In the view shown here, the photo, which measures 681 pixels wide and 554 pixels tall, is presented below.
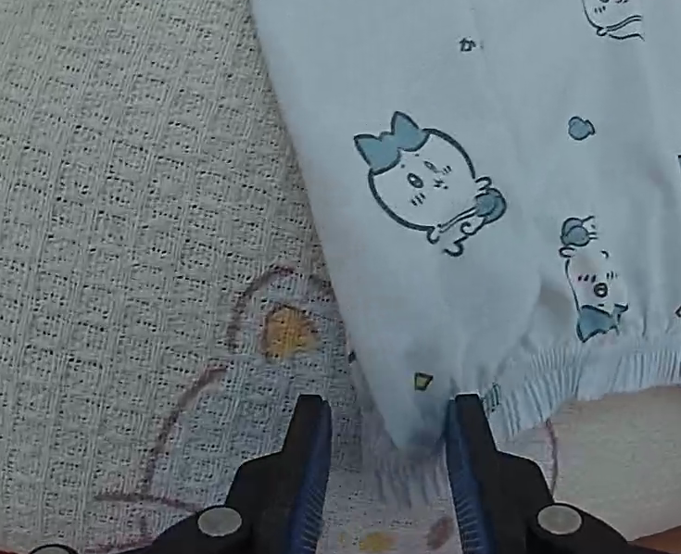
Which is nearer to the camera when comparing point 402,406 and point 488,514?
point 488,514

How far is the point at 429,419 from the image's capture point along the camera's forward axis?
140mm

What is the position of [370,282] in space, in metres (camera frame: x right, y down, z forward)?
(0.007, 0.001, 0.137)

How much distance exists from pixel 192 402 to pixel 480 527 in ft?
0.24

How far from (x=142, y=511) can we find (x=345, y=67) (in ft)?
0.40

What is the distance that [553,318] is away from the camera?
16.2 centimetres

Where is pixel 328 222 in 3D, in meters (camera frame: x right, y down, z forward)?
(-0.003, -0.013, 0.135)

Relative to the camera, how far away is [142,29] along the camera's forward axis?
0.11 m

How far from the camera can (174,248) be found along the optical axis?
12.1cm

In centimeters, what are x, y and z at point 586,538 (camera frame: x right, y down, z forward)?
(3.4, 3.7, 6.9)

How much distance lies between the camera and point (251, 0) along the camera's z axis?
12.6 cm

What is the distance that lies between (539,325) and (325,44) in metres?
0.10

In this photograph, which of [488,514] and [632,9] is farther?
[632,9]

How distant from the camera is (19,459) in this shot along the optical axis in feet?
0.36

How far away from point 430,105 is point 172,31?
70mm

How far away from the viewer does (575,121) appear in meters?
0.17

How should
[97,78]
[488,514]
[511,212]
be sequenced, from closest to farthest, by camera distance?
[488,514], [97,78], [511,212]

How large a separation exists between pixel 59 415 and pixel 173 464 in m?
0.03

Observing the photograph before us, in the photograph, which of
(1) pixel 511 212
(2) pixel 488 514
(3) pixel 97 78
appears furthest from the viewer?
(1) pixel 511 212

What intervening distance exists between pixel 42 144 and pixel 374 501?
122mm

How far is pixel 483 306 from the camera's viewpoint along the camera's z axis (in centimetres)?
15.0

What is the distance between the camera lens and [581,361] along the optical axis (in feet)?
0.53

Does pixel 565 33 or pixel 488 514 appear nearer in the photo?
pixel 488 514
